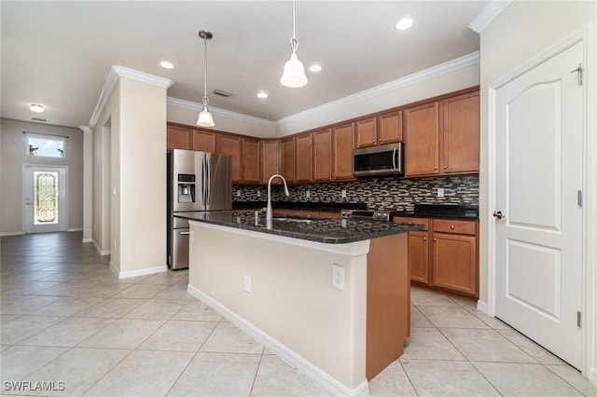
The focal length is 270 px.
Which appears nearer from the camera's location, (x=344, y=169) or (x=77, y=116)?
(x=344, y=169)

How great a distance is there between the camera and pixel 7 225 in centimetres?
662

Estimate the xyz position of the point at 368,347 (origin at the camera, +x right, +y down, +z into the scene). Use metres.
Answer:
(0.40, 0.85, 1.54)

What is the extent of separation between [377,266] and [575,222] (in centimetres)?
130

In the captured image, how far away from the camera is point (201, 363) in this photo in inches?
67.6

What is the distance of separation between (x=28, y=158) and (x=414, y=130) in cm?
904

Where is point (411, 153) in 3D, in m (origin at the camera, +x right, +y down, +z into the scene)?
(1.43, -0.57, 3.40)

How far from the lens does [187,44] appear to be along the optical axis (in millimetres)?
2857

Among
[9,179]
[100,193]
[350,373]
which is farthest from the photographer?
[9,179]

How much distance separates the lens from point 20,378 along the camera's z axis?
5.14 ft

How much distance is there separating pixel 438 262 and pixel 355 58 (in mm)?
2515

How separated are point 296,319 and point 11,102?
6703mm

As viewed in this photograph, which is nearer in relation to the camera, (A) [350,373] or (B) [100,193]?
(A) [350,373]

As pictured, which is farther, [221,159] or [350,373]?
[221,159]

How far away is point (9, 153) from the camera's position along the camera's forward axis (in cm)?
658

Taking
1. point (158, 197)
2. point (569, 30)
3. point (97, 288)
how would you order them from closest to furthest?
1. point (569, 30)
2. point (97, 288)
3. point (158, 197)

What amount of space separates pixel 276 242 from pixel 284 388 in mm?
833

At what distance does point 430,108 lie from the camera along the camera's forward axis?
10.6 ft

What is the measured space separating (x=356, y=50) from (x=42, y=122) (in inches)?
312

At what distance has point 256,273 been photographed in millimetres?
2021

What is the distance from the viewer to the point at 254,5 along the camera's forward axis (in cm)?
228

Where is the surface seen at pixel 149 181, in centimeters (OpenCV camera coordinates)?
(-203, -24, 366)

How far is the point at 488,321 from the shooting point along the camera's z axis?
229 cm
